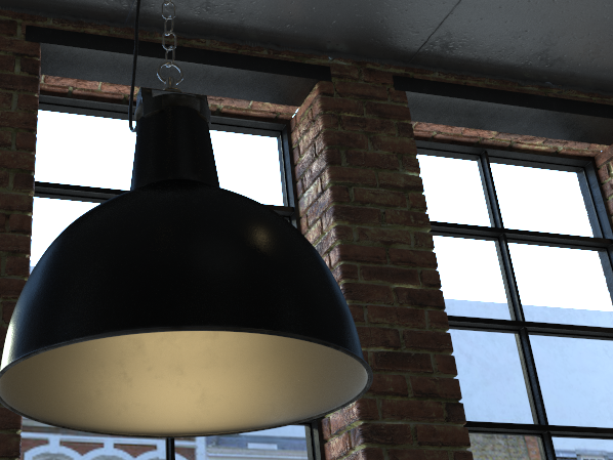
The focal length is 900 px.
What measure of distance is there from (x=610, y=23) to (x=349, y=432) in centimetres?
156

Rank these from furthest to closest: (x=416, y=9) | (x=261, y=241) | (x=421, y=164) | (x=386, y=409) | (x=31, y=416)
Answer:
(x=421, y=164), (x=416, y=9), (x=386, y=409), (x=31, y=416), (x=261, y=241)

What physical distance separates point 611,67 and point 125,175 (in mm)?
1701

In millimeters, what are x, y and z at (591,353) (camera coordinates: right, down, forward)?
(937, 411, 3257)

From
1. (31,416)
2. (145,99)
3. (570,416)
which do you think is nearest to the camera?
(31,416)

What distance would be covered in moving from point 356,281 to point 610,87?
1.34m

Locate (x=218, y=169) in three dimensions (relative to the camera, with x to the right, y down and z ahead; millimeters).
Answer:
(-291, -201, 3008)

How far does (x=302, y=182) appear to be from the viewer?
301cm

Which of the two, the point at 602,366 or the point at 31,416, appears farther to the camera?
the point at 602,366

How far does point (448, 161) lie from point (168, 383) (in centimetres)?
208

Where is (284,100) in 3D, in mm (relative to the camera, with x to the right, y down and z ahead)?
(-75, -432, 3039)

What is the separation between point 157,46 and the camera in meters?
2.77

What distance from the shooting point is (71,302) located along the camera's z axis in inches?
42.9

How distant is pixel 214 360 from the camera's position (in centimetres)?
154

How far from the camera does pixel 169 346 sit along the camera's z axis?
1.53 m

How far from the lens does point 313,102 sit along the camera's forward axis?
2.98 meters

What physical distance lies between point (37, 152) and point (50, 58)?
0.30 meters

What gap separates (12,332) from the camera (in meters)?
1.16

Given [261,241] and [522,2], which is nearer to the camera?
[261,241]

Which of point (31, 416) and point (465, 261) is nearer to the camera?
point (31, 416)

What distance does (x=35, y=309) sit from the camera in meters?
1.13

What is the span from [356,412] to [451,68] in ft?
4.24

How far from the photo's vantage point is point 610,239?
348 centimetres
